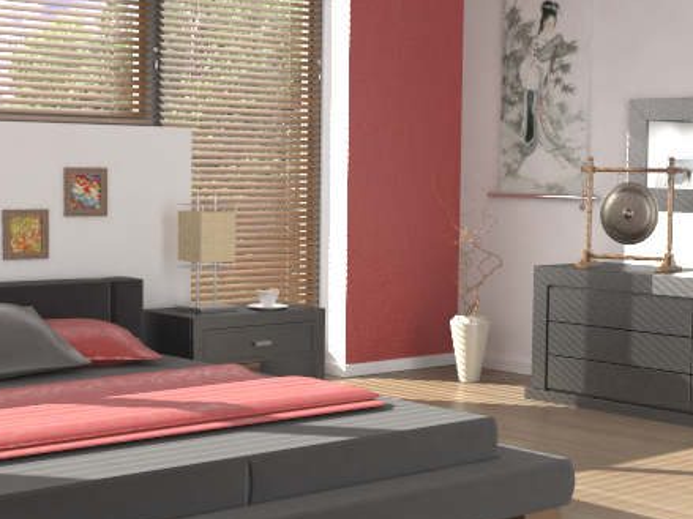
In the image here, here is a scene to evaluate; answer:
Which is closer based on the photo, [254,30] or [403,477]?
[403,477]

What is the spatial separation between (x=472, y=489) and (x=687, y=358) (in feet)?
7.06

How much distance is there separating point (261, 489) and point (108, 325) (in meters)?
1.79

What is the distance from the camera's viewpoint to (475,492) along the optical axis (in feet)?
12.6

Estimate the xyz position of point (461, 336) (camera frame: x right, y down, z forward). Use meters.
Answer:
(0.56, 0.37, 6.75)

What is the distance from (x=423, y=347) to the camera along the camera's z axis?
729 cm

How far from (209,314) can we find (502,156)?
2080mm

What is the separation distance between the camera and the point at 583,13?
22.1 ft

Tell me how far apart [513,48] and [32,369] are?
3.35 meters

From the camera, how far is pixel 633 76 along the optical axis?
654 centimetres

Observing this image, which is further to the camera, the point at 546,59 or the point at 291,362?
the point at 546,59

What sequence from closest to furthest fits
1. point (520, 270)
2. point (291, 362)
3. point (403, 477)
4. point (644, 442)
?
point (403, 477), point (644, 442), point (291, 362), point (520, 270)

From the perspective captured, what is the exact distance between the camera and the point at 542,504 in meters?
4.04

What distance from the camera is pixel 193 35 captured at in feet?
21.4

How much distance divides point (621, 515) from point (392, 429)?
829 mm

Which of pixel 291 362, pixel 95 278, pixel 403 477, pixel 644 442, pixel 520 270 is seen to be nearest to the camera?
pixel 403 477

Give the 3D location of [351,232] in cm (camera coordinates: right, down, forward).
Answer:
(2, -13, 691)

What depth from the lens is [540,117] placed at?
695cm

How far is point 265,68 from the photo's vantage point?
672cm

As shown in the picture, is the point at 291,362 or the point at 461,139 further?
the point at 461,139

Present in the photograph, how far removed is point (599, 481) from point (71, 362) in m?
1.84

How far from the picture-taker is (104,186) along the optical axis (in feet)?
19.2

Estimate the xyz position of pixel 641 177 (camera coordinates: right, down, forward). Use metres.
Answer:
(1.37, -0.38, 6.51)
